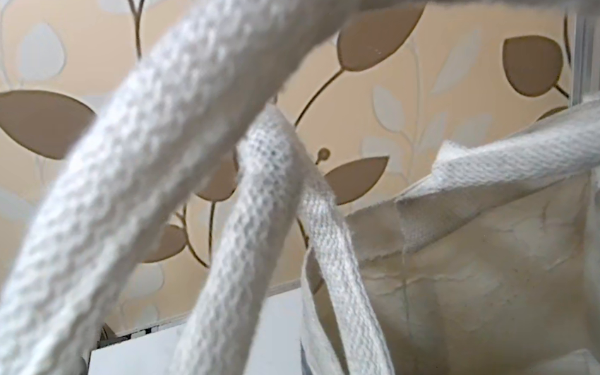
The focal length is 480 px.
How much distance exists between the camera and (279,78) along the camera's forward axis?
0.070 meters

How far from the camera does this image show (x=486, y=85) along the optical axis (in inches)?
27.32

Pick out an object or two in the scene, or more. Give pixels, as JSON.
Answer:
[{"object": "white strap handle", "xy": [231, 287]}]

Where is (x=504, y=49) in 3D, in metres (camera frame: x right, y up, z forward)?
(0.247, 0.165, 0.681)

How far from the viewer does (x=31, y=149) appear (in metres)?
0.541

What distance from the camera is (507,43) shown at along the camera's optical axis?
0.679 m

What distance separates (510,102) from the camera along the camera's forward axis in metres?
0.714

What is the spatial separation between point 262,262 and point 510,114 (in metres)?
0.701

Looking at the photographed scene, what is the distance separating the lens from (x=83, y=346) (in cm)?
7.1

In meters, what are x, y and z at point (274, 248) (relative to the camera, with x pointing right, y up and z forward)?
(-0.005, -0.010, 0.089)

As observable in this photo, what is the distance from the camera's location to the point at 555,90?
727mm

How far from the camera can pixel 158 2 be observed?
0.527 m
